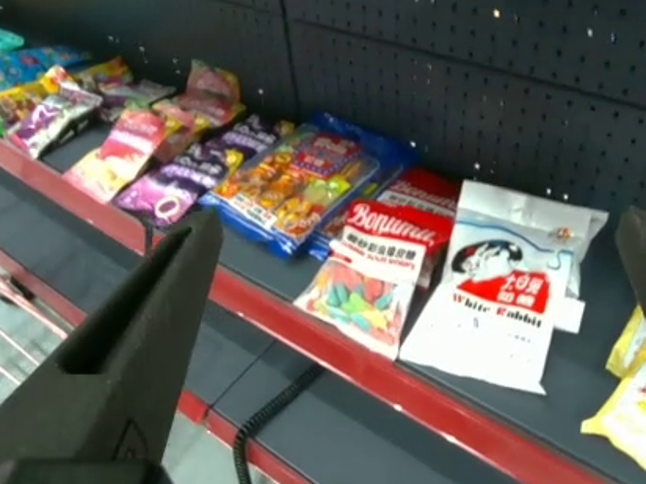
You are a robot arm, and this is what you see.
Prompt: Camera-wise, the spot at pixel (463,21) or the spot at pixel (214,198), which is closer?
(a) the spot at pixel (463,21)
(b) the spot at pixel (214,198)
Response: (a) the spot at pixel (463,21)

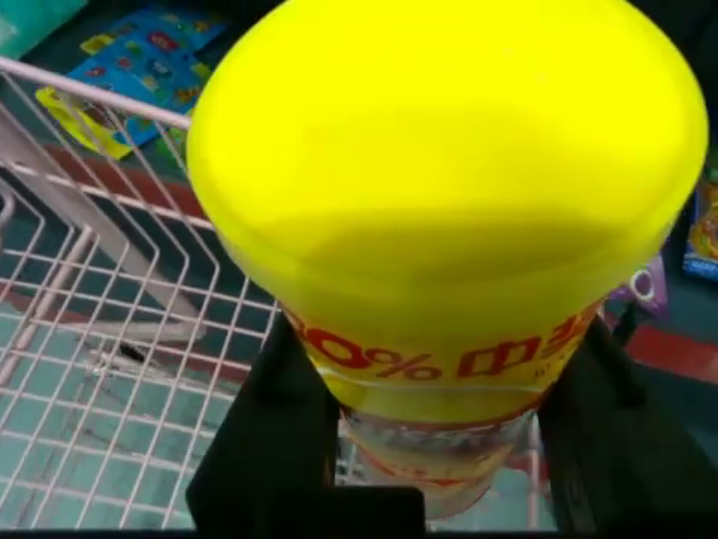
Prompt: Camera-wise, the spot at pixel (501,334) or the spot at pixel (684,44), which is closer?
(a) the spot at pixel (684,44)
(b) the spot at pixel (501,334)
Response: (b) the spot at pixel (501,334)

